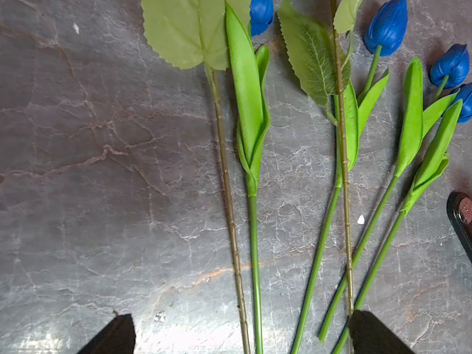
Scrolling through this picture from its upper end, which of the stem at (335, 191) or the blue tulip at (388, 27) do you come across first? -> the blue tulip
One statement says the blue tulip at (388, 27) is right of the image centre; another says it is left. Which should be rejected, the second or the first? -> the second
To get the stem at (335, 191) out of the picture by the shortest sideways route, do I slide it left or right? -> right
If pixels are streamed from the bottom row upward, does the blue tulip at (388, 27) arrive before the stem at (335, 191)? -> no
